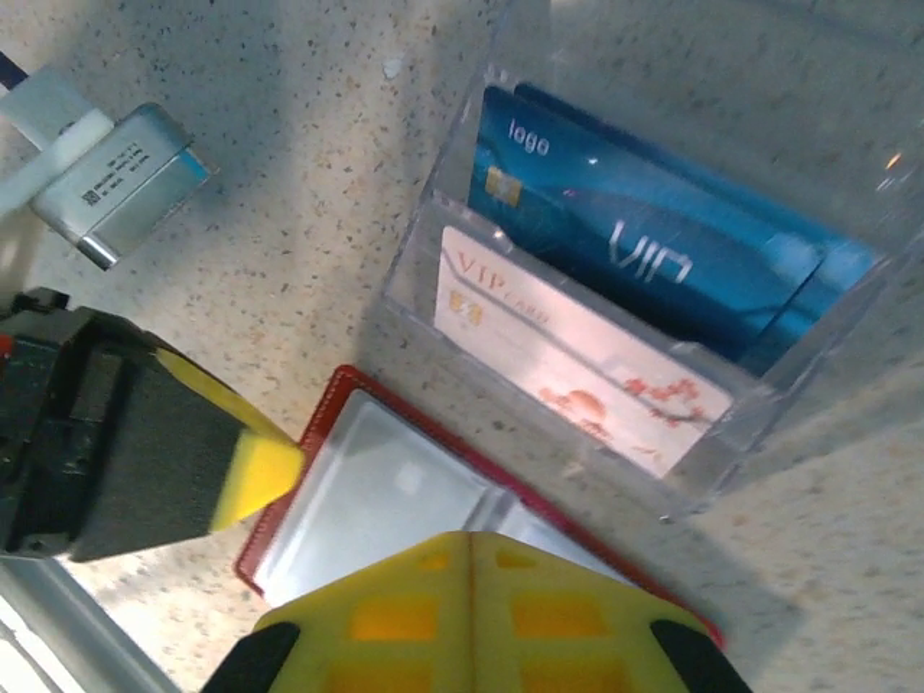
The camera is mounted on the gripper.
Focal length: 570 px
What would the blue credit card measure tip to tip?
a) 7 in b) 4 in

b)

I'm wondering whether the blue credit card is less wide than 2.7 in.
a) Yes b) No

a)

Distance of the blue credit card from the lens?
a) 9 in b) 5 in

b)

